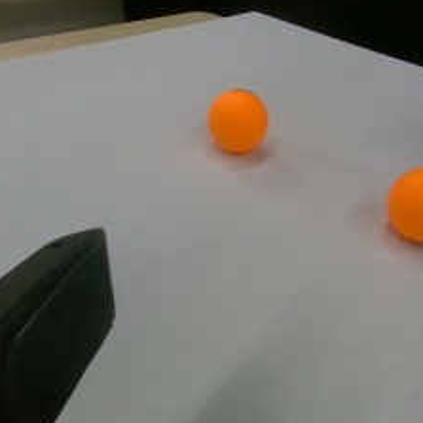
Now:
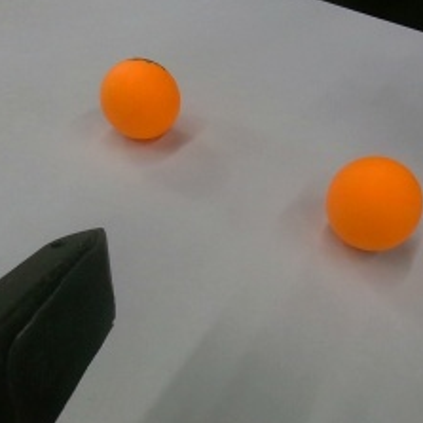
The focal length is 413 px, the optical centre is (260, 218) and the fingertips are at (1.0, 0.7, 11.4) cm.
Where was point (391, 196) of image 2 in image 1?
out of view
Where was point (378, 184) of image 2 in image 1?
out of view
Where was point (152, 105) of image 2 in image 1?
[248, 125]
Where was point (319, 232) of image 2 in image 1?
[379, 227]
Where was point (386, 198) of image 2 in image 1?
out of view
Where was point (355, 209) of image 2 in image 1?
[411, 207]
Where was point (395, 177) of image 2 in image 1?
out of view
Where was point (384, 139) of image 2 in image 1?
out of view
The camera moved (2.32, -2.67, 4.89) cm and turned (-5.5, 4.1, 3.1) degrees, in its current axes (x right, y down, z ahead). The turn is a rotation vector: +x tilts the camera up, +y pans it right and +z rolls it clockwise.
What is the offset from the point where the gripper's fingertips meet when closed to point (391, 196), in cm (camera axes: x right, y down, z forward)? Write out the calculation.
Same point in image 1: out of view, so can't triangulate
Depth ≈ 15.8 cm
Right of the camera = (x - centre x) × depth / focal length = (391 - 260) × 15.8 / 413 = 5.0 cm
Down from the camera = (y - centre y) × depth / focal length = (196 - 218) × 15.8 / 413 = -0.8 cm
From the fingertips = (right, down, depth) - fingertips = (5.0, -0.8, 15.8) - (1.0, 0.7, 11.4) = (4.0, -1.5, 4.4) cm
Between the fingers? no
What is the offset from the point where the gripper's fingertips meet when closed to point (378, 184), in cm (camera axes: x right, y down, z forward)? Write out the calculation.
Same point in image 1: out of view, so can't triangulate
Depth ≈ 15.9 cm
Right of the camera = (x - centre x) × depth / focal length = (378 - 260) × 15.9 / 413 = 4.5 cm
Down from the camera = (y - centre y) × depth / focal length = (184 - 218) × 15.9 / 413 = -1.3 cm
From the fingertips = (right, down, depth) - fingertips = (4.5, -1.3, 15.9) - (1.0, 0.7, 11.4) = (3.5, -2.0, 4.5) cm
Between the fingers? no
